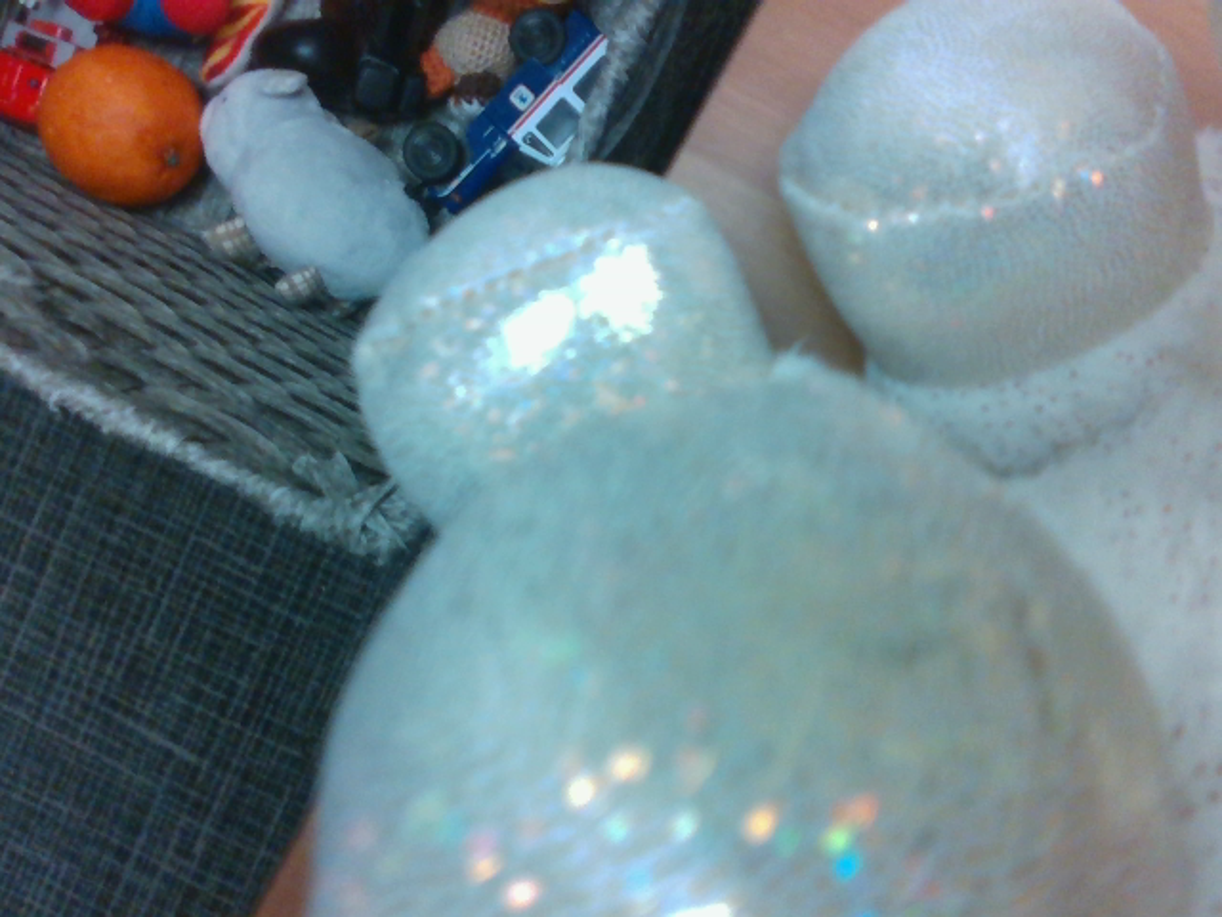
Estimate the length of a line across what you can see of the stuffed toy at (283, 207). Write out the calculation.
Actual span: about 8.5 cm
Endpoints: (236, 256), (355, 135)
Apparent span = sqrt((355 - 236)^2 + (256 - 135)^2) = 170 px
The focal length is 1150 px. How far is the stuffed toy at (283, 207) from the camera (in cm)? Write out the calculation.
Distance from the camera = focal length * actual span / apparent span = 1150 * 8.5 / 170 = 57.5 cm
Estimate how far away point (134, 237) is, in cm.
54.8
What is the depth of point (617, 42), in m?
0.28
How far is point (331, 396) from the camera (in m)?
0.43
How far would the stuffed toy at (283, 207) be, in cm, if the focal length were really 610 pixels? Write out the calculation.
Distance from the camera = focal length * actual span / apparent span = 610 * 8.5 / 170 = 30.5 cm
